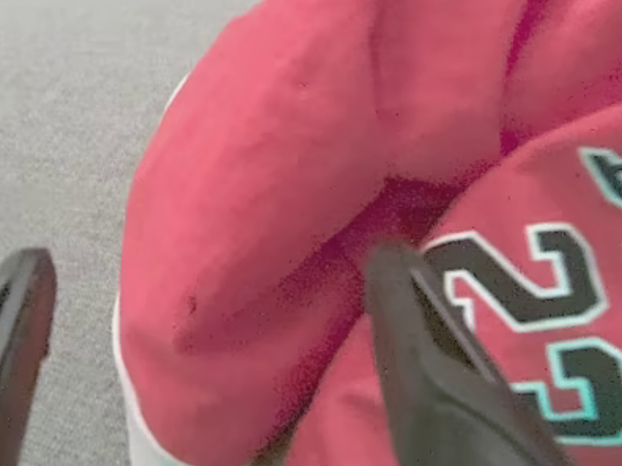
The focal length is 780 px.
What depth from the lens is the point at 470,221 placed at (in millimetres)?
130

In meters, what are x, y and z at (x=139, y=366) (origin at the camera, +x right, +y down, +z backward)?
(-0.033, 0.026, -0.146)

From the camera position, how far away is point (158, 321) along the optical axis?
0.138 metres

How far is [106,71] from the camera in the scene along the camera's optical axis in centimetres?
29.9

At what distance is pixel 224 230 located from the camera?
0.134 meters

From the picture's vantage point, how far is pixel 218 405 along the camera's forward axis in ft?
0.465

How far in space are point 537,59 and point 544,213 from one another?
2.5cm

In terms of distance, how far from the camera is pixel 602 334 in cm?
11.8

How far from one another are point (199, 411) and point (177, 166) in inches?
1.81

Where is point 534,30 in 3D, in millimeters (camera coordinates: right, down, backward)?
(35, -32, -129)

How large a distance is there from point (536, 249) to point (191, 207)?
0.057 metres

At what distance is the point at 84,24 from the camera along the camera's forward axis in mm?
347

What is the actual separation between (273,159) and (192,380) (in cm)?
4.2

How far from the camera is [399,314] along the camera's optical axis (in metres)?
0.097

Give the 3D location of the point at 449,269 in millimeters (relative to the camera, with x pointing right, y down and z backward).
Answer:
(21, 6, -126)

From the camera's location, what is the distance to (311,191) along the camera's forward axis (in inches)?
5.28

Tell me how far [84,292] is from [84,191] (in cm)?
4.6
